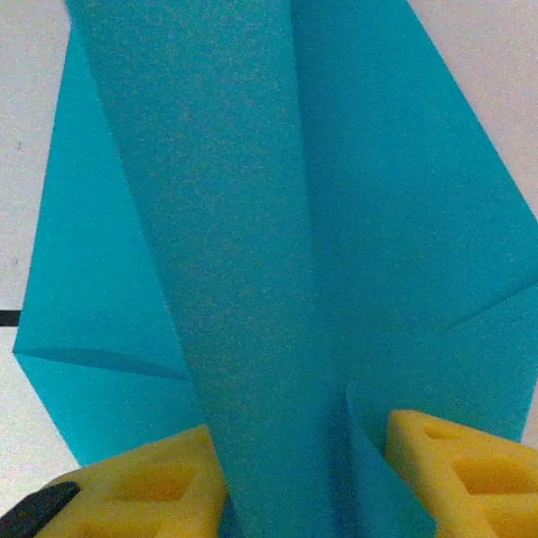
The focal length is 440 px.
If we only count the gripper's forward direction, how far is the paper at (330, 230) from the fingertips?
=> 17 mm.
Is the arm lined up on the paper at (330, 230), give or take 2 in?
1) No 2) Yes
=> 2
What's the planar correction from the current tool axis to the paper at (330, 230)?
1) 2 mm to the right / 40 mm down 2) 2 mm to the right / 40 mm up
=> 2
